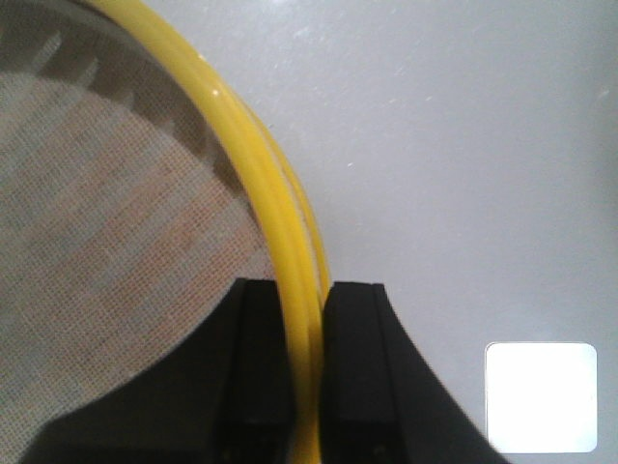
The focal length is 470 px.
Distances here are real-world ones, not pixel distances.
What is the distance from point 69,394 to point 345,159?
126 millimetres

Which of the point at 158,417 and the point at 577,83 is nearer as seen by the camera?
the point at 158,417

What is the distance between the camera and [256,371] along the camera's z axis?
0.272 ft

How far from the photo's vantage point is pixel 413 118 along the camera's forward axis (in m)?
0.18

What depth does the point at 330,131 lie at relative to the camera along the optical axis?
0.600 ft

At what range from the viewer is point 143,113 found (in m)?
0.16

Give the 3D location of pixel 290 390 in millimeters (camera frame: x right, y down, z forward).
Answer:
(-3, 30, 79)

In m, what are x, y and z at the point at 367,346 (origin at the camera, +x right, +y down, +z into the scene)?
(0.011, 0.026, 0.091)

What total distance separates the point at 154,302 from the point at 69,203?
45 millimetres

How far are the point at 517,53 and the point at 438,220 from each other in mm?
70

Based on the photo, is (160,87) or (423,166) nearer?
(160,87)

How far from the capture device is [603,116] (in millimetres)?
179

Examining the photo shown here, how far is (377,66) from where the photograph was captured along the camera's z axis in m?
0.18

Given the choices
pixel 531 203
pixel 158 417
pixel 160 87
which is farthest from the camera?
pixel 531 203

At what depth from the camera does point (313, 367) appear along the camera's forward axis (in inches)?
3.76

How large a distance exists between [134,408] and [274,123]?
0.13m

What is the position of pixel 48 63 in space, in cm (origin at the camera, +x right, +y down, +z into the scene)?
(-9.0, -5.1, 16.4)

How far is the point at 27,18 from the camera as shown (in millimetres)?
163

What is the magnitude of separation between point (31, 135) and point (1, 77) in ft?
0.07

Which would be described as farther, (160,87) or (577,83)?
(577,83)

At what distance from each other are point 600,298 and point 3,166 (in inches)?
8.63

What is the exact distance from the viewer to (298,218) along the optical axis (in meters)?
0.10

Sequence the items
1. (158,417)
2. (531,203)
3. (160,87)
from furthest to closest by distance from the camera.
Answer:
(531,203)
(160,87)
(158,417)
